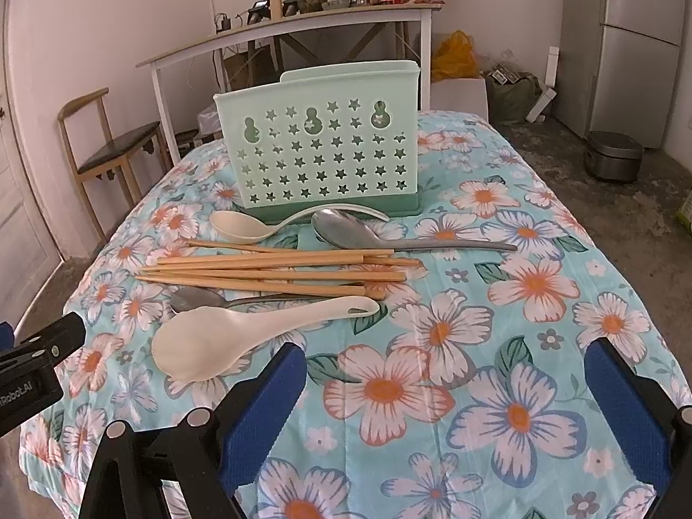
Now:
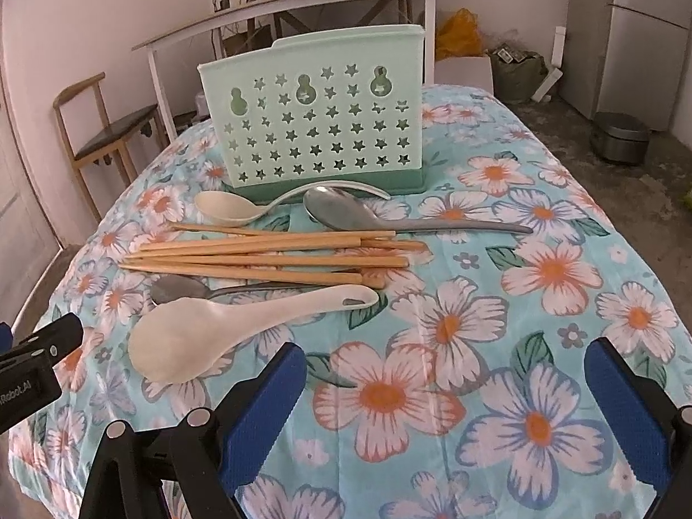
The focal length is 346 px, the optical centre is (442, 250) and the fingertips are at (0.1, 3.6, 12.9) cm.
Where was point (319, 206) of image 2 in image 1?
[325, 227]
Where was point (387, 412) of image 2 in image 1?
[388, 403]
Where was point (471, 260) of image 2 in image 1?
[461, 275]
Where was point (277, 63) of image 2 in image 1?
[288, 96]
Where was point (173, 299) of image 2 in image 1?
[193, 308]
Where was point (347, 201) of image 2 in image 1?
[351, 223]
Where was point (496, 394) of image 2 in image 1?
[481, 388]
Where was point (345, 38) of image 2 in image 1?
[348, 75]
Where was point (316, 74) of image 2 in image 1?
[323, 107]
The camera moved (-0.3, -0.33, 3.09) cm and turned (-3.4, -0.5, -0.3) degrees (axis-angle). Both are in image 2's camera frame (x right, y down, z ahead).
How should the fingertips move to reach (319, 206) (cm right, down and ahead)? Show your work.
Same point in image 1: (325, 227)
Lens distortion: small
Corrected for the turn = (325, 227) rotated by (3.4, 0.5, 0.3) degrees = (328, 206)
Disparity in x = 328 - 319 = 9 px, too small to triangulate
Depth ≈ 25.1 cm
Right of the camera ≈ -9.4 cm
Down from the camera ≈ -3.3 cm
Offset = (right, down, depth) - fingertips = (-9.4, -3.3, 25.1) - (0.1, 3.6, 12.9) = (-9.5, -6.9, 12.2) cm
Between the fingers? no
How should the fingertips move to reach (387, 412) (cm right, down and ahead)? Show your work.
Same point in image 1: (388, 403)
Lens distortion: noticeable, but triangulation still works here
Corrected for the turn = (388, 403) rotated by (3.4, 0.5, 0.3) degrees = (392, 379)
Disparity in y = 379 - 412 = -33 px
Pixels from centre = 379 - 250 = 129 px
Depth = (focal length * move down - pixels from centre * move ahead) / disparity = (346 * (-0.33) - 129 * 3.09) / (-33) = (-114.18 - 398.61) / (-33) = -512.79 / (-33) = 15.5 cm
Right of the camera ≈ -2.7 cm
Down from the camera ≈ 7.9 cm
Offset = (right, down, depth) - fingertips = (-2.7, 7.9, 15.5) - (0.1, 3.6, 12.9) = (-2.8, 4.3, 2.6) cm
Between the fingers? no
